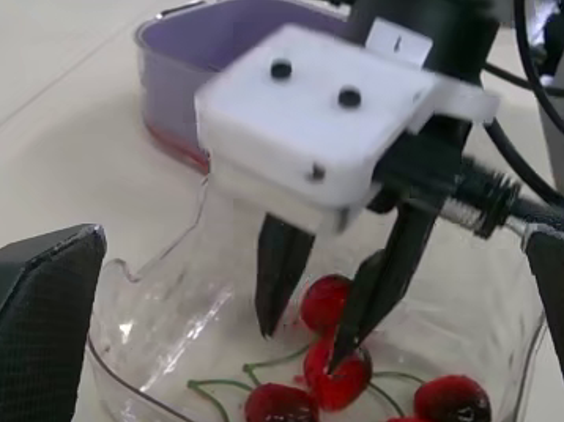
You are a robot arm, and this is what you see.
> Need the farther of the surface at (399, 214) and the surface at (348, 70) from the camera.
surface at (399, 214)
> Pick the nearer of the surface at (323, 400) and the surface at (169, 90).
surface at (323, 400)
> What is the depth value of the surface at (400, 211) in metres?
0.219
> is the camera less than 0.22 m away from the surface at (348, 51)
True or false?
True.
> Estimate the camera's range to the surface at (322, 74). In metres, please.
0.162
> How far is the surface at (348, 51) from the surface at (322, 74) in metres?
0.013
